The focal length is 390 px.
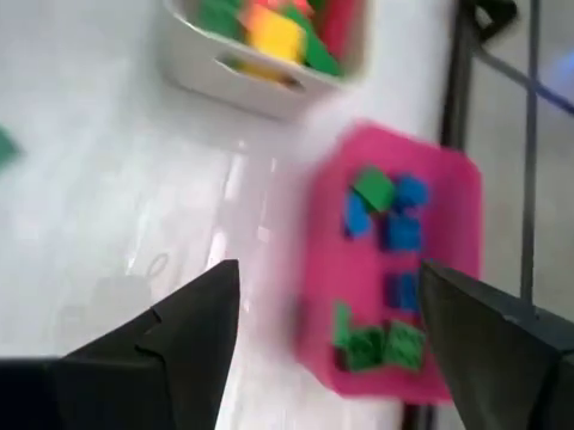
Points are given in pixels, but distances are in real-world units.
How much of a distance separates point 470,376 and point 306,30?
260 mm

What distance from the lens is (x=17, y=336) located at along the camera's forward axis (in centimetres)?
23.1

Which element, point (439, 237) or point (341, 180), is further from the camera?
point (439, 237)

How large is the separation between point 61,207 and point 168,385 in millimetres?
236

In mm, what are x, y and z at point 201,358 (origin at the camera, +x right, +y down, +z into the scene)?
(-16, 28, 74)

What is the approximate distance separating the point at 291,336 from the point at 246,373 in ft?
0.14

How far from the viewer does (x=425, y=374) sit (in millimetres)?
307

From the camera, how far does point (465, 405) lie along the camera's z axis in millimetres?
82

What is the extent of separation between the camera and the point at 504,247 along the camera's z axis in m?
1.60

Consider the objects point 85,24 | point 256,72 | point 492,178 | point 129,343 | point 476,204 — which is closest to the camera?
point 129,343

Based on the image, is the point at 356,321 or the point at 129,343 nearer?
the point at 129,343

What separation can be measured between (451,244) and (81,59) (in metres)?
0.32

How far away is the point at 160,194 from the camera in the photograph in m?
0.28

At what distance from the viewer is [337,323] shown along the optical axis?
28.9 centimetres

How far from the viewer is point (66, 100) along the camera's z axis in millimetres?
267

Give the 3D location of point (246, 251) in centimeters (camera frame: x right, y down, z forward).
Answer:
(-3.1, 2.8, 29.8)

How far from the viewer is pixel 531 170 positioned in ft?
5.82
